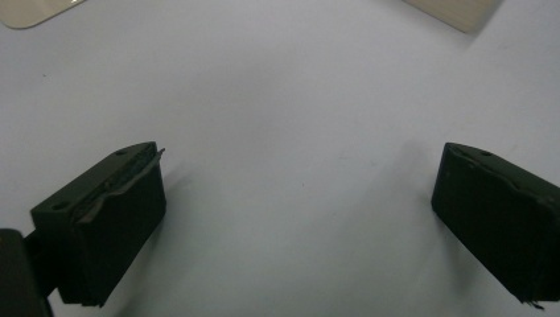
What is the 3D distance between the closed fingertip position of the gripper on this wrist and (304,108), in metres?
0.02

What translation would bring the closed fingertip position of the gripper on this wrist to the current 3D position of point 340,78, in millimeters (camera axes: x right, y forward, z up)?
(15, 7, 35)

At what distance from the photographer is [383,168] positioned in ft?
0.34

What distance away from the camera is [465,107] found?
0.375ft

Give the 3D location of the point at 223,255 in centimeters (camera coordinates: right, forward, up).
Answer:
(-1.8, 9.1, -3.1)

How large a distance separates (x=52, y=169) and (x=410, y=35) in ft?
0.51

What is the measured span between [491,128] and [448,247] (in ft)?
0.17

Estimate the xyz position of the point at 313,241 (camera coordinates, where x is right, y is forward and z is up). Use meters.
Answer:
(0.011, 0.093, -0.027)

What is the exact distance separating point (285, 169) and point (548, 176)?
95 mm

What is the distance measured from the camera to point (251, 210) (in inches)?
3.79

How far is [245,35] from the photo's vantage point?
0.418ft

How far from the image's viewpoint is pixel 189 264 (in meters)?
0.09

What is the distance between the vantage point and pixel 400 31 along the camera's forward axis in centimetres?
13.0

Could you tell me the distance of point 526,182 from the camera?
0.06 m

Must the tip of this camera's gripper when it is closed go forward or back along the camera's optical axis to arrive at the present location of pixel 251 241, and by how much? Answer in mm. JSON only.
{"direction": "back", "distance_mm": 19}

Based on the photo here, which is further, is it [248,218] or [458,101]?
[458,101]

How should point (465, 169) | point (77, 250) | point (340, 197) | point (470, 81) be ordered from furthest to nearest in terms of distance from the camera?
point (470, 81)
point (340, 197)
point (465, 169)
point (77, 250)

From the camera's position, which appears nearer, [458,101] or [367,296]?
[367,296]

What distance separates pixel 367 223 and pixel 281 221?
1.13 inches

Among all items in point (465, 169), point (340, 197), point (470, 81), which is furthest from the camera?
point (470, 81)

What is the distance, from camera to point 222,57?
122 mm

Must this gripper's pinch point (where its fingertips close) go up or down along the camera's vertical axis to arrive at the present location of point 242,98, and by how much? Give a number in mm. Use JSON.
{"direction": "up", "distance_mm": 26}

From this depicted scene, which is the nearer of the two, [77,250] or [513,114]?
[77,250]

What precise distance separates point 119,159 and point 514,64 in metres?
0.16

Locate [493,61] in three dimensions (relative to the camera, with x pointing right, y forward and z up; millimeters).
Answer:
(94, 124, 42)

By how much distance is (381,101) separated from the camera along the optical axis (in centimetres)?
11.5

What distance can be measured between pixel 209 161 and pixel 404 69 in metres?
0.09
